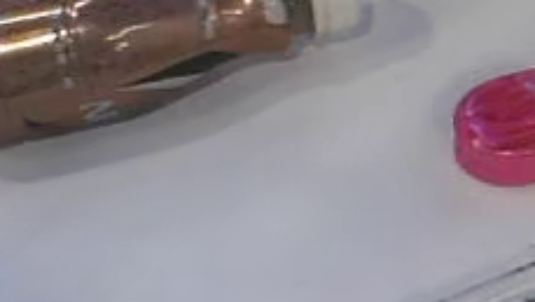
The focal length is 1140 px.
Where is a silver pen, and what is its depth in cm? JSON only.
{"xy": [533, 289], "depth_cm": 35.6}
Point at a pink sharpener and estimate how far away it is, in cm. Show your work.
Position in the image: (519, 134)
Edges: (501, 78), (531, 184)
Apparent span = sqrt((531 - 501)**2 + (184 - 78)**2) = 110 px
True span ~ 3.8 cm
Distance = focal length * true span / apparent span = 1140 * 3.8 / 110 = 39.4 cm
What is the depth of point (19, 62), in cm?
41.2
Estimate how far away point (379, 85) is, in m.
0.427
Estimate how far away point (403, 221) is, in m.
0.390
